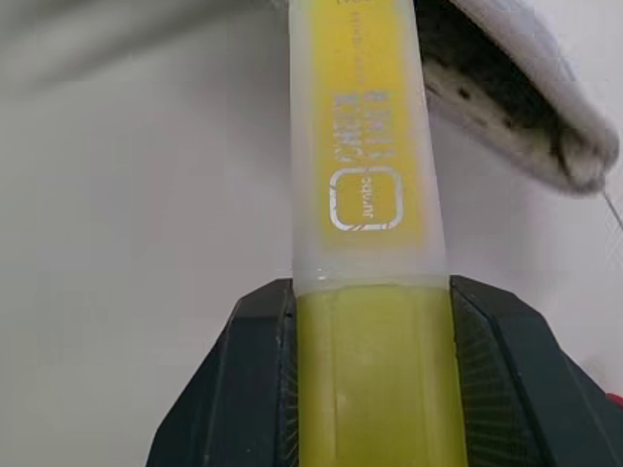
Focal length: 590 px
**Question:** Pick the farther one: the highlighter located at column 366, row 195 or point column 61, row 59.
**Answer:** point column 61, row 59

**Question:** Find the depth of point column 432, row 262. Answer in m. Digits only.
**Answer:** 0.090

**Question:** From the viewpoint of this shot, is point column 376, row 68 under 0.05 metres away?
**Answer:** no

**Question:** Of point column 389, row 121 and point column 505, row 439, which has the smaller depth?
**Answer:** point column 505, row 439

